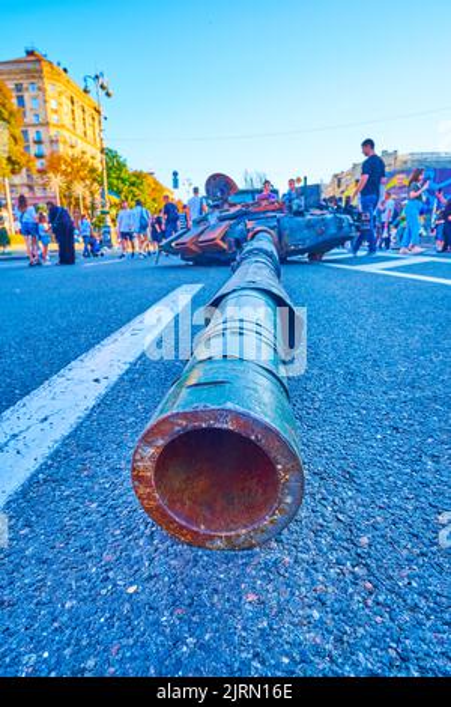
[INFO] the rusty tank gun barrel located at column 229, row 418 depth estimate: 1033 mm
